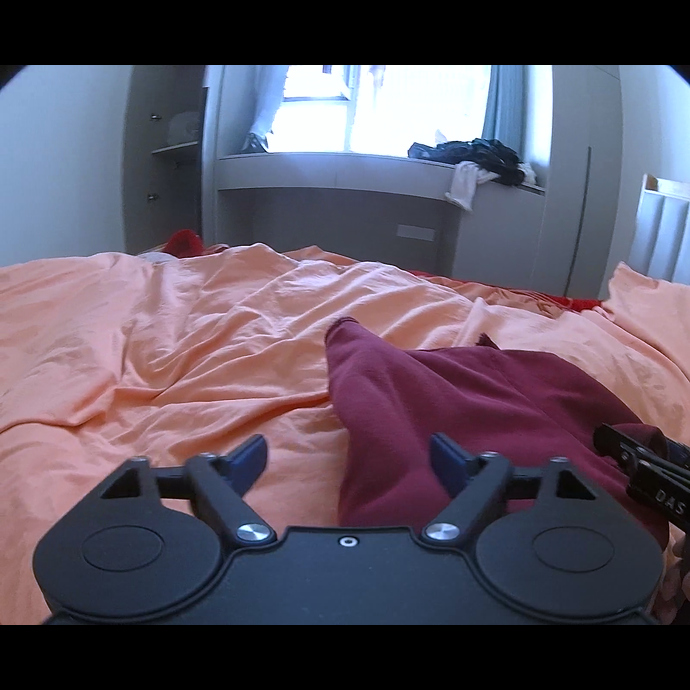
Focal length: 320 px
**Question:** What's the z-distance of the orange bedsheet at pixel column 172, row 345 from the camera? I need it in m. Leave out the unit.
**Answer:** 0.4

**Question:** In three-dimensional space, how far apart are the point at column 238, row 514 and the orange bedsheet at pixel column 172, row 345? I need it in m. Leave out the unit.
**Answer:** 0.4

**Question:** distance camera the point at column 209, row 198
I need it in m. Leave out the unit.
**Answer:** 1.5

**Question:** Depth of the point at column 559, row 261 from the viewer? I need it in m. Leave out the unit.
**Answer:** 1.5

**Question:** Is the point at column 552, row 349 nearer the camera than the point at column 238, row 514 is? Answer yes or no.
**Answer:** No.

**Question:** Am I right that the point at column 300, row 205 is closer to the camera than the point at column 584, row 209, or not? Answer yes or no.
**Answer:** No.

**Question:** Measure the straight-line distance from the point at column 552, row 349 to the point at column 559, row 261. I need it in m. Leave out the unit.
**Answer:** 1.6

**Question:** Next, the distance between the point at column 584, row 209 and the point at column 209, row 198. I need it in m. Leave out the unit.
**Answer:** 2.1

